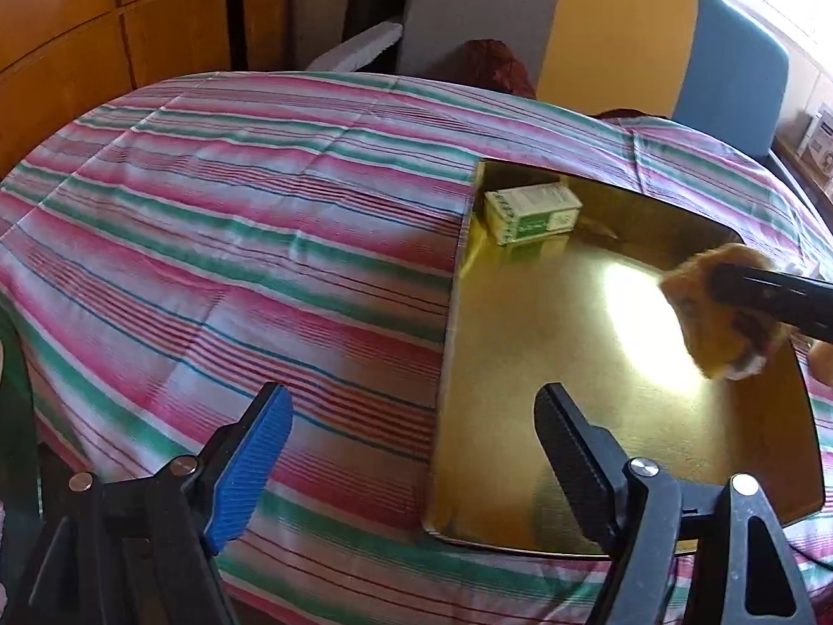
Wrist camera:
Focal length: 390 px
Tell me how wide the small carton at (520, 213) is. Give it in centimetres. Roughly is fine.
About 4 cm.
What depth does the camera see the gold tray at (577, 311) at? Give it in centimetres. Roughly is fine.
About 27 cm.
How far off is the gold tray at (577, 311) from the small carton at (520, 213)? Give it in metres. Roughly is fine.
About 0.08 m.
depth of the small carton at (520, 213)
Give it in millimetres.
About 276 mm.
